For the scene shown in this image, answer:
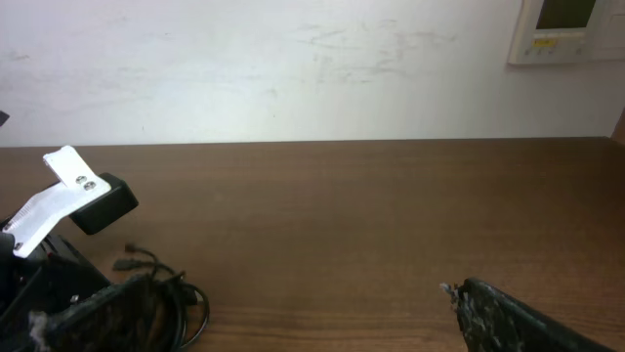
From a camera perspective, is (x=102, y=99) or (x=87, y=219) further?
(x=102, y=99)

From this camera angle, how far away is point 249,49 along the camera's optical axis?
550 mm

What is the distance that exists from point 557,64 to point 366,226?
465 millimetres

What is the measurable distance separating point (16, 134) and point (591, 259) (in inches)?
37.76

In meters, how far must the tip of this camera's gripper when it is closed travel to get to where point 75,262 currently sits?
0.223

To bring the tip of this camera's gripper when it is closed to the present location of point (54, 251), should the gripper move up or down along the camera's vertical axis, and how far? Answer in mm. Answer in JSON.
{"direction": "down", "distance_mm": 20}

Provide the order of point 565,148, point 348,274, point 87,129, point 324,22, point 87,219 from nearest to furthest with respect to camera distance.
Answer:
point 87,219
point 348,274
point 324,22
point 565,148
point 87,129

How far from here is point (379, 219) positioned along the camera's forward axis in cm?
40.5

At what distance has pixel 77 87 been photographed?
58.7 cm

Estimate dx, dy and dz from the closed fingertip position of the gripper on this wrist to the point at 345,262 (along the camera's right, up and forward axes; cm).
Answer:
(3.8, -5.9, 24.6)

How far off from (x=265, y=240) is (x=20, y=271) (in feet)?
0.724

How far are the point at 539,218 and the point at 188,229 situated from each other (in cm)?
44.2

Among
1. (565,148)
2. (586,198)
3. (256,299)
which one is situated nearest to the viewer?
(256,299)

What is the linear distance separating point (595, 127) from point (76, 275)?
0.828 metres

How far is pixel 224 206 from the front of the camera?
1.444 feet

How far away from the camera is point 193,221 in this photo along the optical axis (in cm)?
41.3

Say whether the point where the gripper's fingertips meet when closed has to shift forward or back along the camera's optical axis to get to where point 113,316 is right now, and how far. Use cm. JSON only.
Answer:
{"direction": "back", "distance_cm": 2.0}

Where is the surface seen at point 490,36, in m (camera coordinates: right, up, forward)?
(0.306, 0.234, 0.531)

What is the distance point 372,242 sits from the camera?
1.206ft

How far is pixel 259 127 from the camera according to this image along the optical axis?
620 mm

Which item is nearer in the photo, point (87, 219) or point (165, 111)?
point (87, 219)

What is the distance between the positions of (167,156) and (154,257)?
0.279 metres

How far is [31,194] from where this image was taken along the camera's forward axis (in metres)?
0.484

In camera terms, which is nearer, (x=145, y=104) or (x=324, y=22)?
(x=324, y=22)

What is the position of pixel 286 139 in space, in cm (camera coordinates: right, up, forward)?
(-4.6, 7.1, 63.1)

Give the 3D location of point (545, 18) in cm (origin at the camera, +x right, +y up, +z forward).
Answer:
(38.0, 25.3, 50.6)

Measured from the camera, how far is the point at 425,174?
0.500 m
